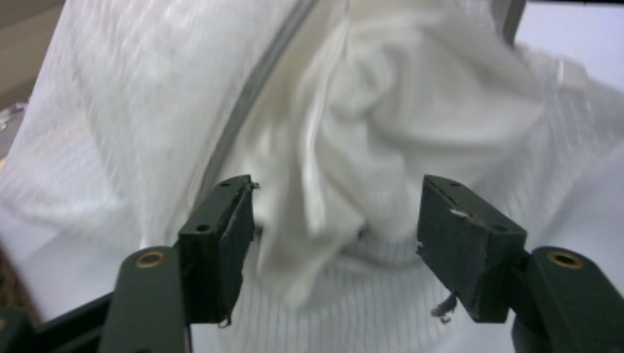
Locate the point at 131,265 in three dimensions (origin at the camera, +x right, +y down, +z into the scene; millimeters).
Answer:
(-38, 19, 68)

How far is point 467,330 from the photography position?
0.16m

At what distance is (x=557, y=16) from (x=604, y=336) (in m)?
0.43

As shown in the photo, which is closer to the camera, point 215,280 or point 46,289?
point 215,280

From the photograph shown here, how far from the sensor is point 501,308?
73 mm

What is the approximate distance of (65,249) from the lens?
9.60 inches

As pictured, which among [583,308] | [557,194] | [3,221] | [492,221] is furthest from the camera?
[3,221]

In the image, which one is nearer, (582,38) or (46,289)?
(46,289)

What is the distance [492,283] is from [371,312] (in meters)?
0.12

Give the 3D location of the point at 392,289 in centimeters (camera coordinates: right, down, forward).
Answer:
(4.7, 6.6, 18.8)

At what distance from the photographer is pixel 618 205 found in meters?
0.20

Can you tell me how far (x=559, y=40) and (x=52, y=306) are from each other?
1.619ft

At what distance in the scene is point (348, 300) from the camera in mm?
189

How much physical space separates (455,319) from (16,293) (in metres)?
0.26

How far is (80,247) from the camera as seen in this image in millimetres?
242

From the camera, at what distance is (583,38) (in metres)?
0.31

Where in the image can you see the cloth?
(346, 169)

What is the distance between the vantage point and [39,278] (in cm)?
22.9
